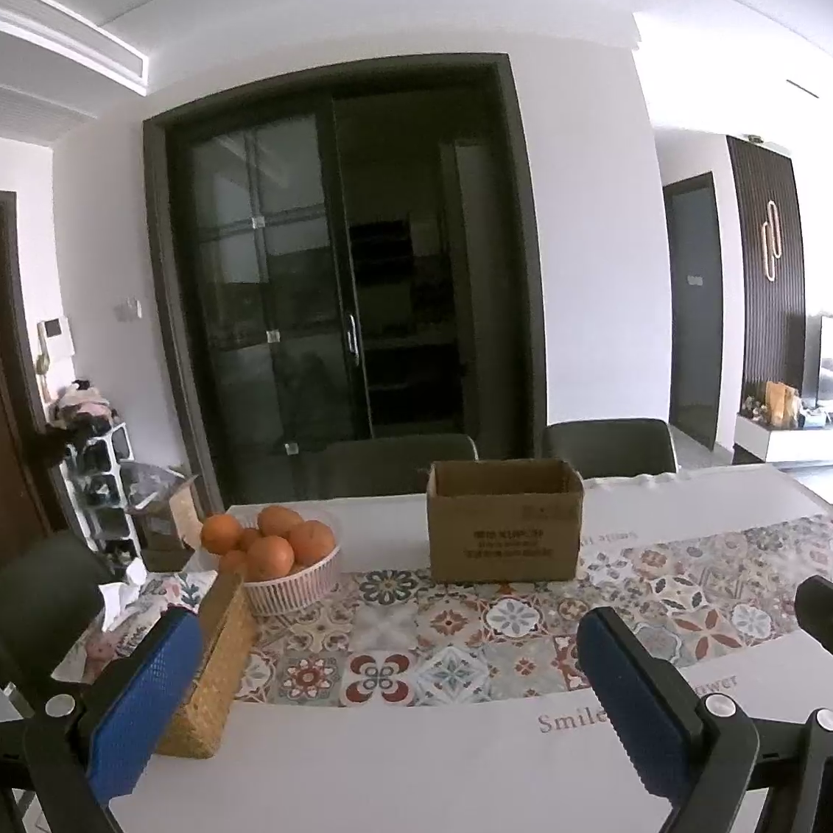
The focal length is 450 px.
If the robot turns its camera a little to the right, does the woven tissue box @ <214, 665> move toward the middle of the view? Answer: no
After turning this image 90 degrees to the left, is the woven tissue box @ <214, 665> in the bottom or top half? Answer: bottom
